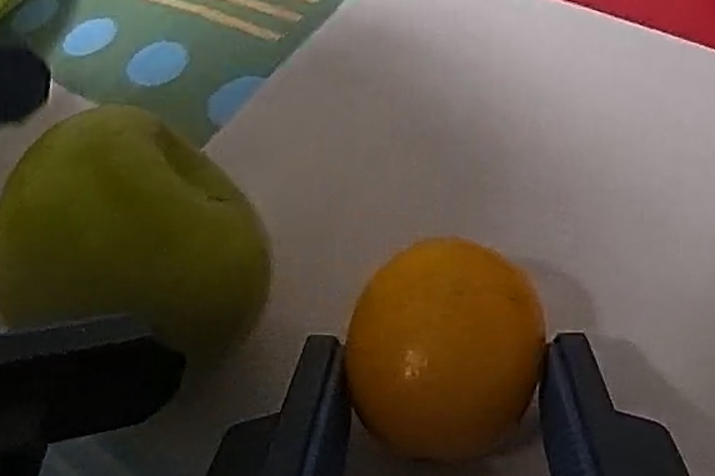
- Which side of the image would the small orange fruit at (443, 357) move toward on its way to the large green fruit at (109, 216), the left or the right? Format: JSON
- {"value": "left"}
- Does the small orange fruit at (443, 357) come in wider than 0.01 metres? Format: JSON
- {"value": true}
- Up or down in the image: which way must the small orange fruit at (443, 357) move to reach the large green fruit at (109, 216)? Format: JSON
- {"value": "up"}
